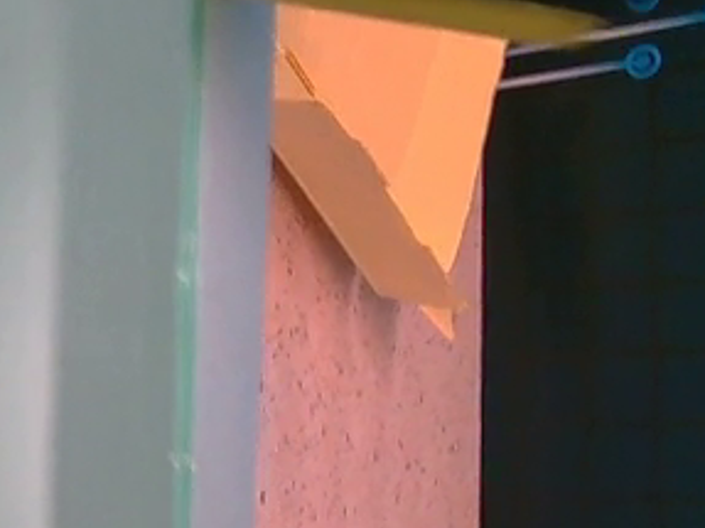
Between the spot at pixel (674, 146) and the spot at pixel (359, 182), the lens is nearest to the spot at pixel (359, 182).
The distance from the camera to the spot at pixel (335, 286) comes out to 39 cm.
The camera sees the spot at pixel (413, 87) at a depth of 44 cm.
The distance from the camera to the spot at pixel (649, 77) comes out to 56 cm.
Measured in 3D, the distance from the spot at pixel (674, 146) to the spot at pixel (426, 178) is 19 cm.
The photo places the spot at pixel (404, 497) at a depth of 44 cm.
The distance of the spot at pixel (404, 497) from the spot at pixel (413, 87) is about 18 cm.
